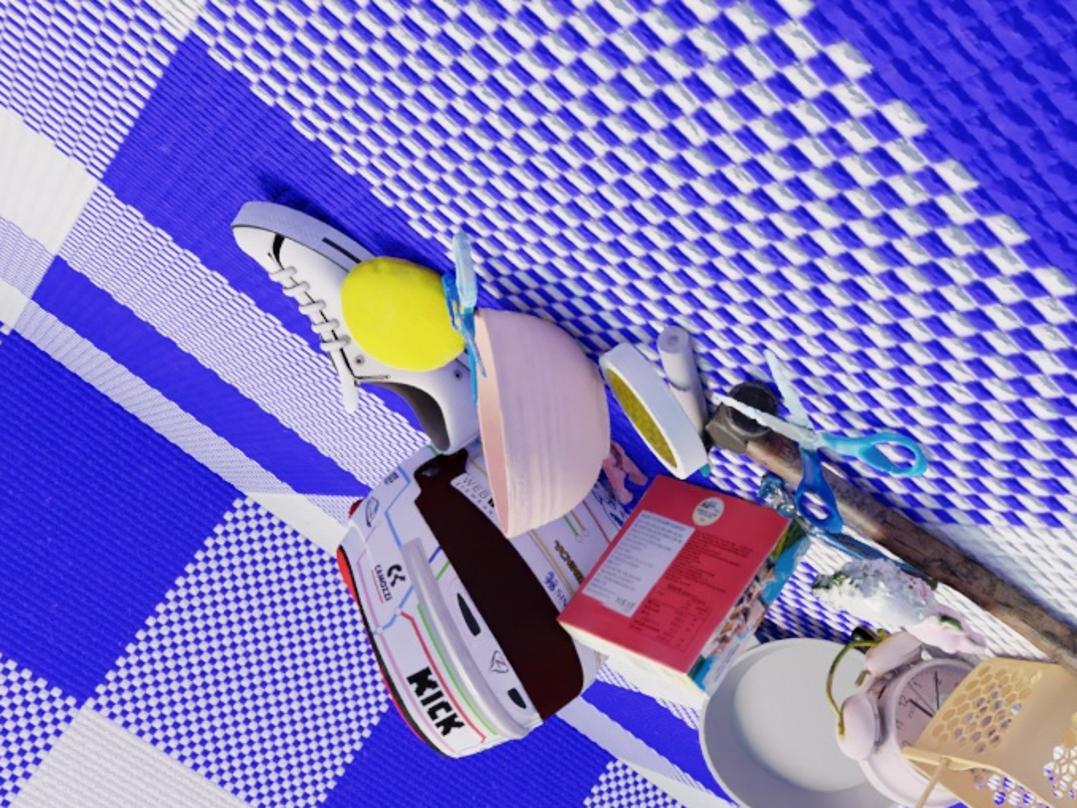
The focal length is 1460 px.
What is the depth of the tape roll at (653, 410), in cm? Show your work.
Opposite edges: (621, 342), (699, 469)
Physical size across the view: about 9.5 cm
Size in the image = sqrt((699 - 621)^2 + (469 - 342)^2) = 149 px
Depth = focal length * physical size / size in the image = 1460 * 9.5 / 149 = 93.1 cm
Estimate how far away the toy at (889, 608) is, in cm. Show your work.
Opposite edges: (815, 579), (989, 654)
Physical size across the view: about 11.8 cm
Size in the image = sqrt((989 - 815)^2 + (654 - 579)^2) = 189 px
Depth = focal length * physical size / size in the image = 1460 * 11.8 / 189 = 91.2 cm
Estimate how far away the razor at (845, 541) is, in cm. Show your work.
Opposite edges: (762, 477), (933, 589)
Physical size across the view: about 13.9 cm
Size in the image = sqrt((933 - 762)^2 + (589 - 477)^2) = 204 px
Depth = focal length * physical size / size in the image = 1460 * 13.9 / 204 = 99.5 cm
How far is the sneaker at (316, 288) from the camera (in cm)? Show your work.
Opposite edges: (246, 203), (461, 448)
Physical size across the view: about 24.8 cm
Size in the image = sqrt((461 - 246)^2 + (448 - 203)^2) = 326 px
Depth = focal length * physical size / size in the image = 1460 * 24.8 / 326 = 111.1 cm
